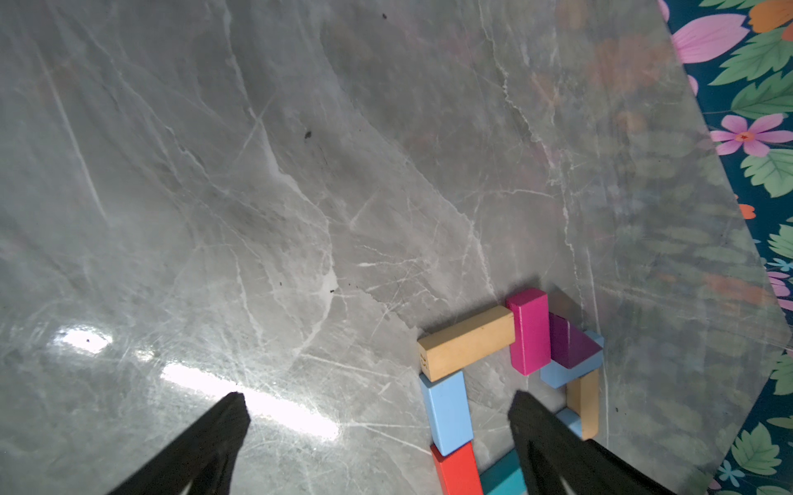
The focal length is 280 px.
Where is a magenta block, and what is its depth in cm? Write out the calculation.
Pixel: (530, 351)
Opposite edges: (525, 290), (533, 372)
Span in pixels = √((533 − 525)² + (372 − 290)²) = 82 px
Real span ≈ 6.4 cm
Depth = focal length × real span ÷ span in pixels = 280 × 6.4 ÷ 82 = 21.9 cm
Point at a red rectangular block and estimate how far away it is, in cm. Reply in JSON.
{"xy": [458, 475], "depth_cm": 21.8}
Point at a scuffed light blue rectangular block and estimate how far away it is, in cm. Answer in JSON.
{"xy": [554, 373], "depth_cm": 23.9}
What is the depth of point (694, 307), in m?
0.34
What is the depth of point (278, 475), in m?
0.18
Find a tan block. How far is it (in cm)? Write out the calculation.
Pixel: (475, 337)
Opposite edges: (420, 363), (514, 322)
Span in pixels = √((514 − 420)² + (363 − 322)²) = 103 px
Real span ≈ 7.8 cm
Depth = focal length × real span ÷ span in pixels = 280 × 7.8 ÷ 103 = 21.2 cm
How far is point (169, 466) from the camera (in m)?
0.06
